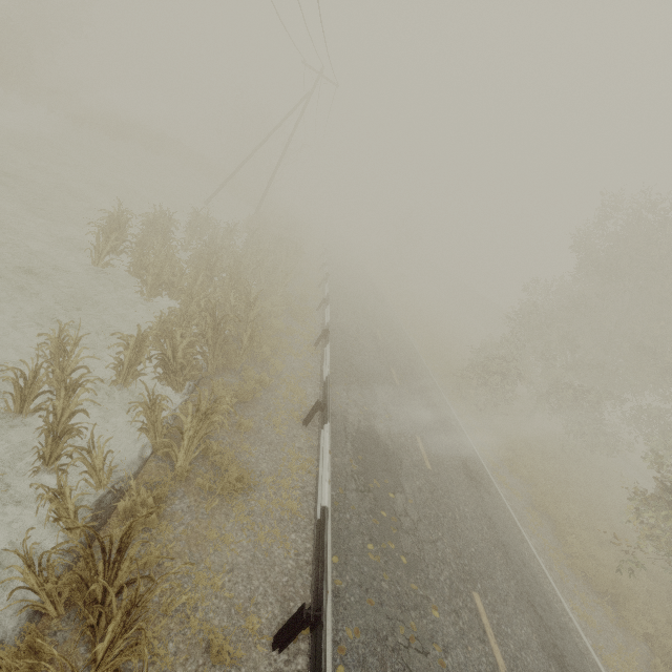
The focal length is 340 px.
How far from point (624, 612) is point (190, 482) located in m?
12.7

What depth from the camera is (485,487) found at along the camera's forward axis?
11703 millimetres

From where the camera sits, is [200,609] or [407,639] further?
[407,639]

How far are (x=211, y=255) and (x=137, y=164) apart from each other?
18902mm

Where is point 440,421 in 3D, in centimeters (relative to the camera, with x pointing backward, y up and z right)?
(-1439, -367, 447)

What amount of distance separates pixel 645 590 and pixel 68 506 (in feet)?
58.7

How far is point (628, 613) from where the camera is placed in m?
9.67

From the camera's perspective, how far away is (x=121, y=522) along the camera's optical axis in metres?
5.08

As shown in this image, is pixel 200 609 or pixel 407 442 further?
pixel 407 442

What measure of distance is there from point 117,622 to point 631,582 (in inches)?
645

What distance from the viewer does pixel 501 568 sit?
332 inches

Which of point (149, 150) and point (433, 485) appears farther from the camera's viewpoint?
point (149, 150)

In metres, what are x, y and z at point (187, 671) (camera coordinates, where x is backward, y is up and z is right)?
(-4.08, -4.07, -1.80)

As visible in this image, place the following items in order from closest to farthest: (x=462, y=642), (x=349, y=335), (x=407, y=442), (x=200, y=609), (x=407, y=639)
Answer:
1. (x=200, y=609)
2. (x=407, y=639)
3. (x=462, y=642)
4. (x=407, y=442)
5. (x=349, y=335)

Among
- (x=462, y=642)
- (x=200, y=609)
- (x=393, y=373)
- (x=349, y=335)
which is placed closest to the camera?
(x=200, y=609)

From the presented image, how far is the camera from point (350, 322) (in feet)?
63.7

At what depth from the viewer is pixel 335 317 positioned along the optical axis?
1886cm

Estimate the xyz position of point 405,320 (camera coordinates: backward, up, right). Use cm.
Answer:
(-2998, 136, 623)

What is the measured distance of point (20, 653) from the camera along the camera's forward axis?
3432 mm

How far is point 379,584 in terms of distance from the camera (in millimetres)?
6246

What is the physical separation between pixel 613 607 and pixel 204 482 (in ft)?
42.5
